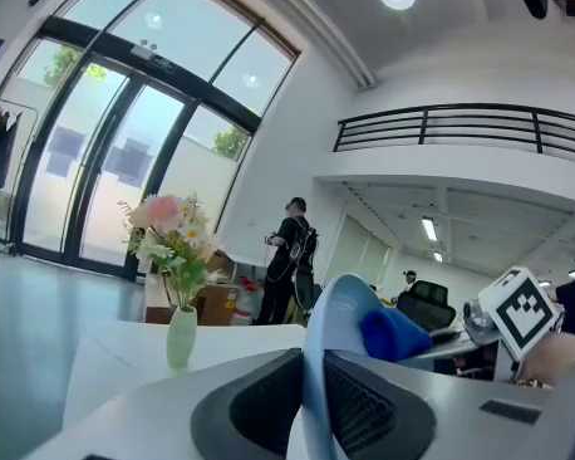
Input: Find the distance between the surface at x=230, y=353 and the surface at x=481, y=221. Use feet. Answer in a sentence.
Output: Taking depth into account, the surface at x=230, y=353 and the surface at x=481, y=221 are 12.7 feet apart.
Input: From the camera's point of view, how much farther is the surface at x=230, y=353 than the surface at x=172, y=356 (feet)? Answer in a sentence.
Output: The surface at x=230, y=353 is more remote from the camera than the surface at x=172, y=356 by 0.4 feet.
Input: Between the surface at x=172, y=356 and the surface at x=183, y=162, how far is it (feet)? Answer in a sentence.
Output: As the crow flies, the surface at x=183, y=162 to the surface at x=172, y=356 is 8.4 feet.
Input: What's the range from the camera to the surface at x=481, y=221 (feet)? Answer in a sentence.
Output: The image puts the surface at x=481, y=221 at a depth of 7.4 feet.
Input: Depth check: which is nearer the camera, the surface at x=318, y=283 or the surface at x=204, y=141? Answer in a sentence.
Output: Looking at the surface at x=318, y=283 and the surface at x=204, y=141, the camera sits closer to the surface at x=204, y=141.
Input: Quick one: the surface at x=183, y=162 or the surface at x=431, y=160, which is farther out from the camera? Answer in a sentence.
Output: Of the surface at x=431, y=160 and the surface at x=183, y=162, the one with the larger depth is the surface at x=183, y=162.
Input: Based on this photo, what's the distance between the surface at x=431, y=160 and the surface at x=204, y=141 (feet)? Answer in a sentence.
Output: The surface at x=431, y=160 and the surface at x=204, y=141 are 9.5 feet apart.
